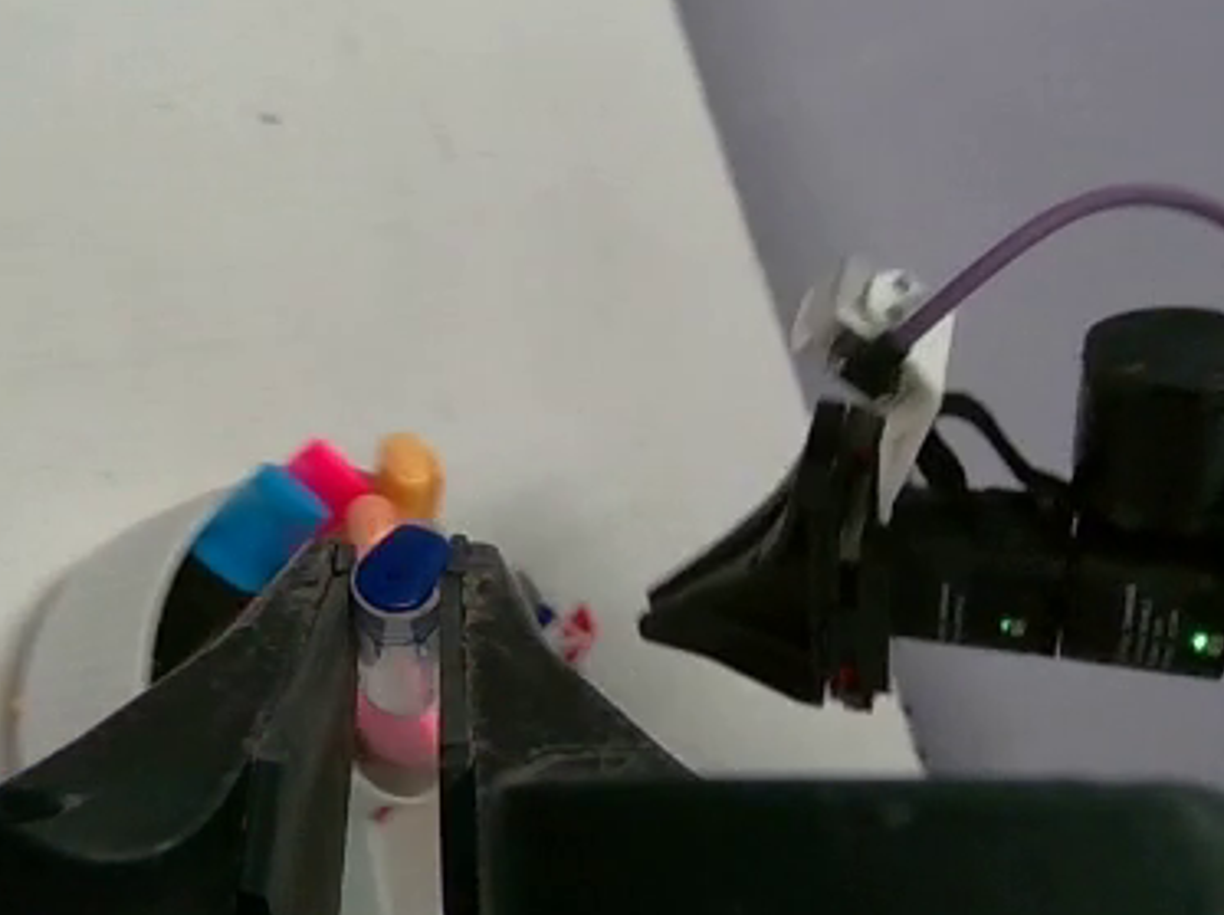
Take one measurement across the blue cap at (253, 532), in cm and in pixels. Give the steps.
Actual size ≈ 3.5 cm
Edges: (213, 573), (299, 487)
Size in the image = sqrt((299 - 213)^2 + (573 - 487)^2) = 122 px
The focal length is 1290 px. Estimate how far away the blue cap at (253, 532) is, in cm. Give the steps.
Depth = focal length * actual size / size in the image = 1290 * 3.5 / 122 = 37.0 cm
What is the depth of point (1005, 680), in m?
0.85
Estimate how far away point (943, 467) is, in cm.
45.9
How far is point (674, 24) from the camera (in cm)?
84.7
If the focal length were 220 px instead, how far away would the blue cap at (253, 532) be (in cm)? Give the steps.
Depth = focal length * actual size / size in the image = 220 * 3.5 / 122 = 6.3 cm
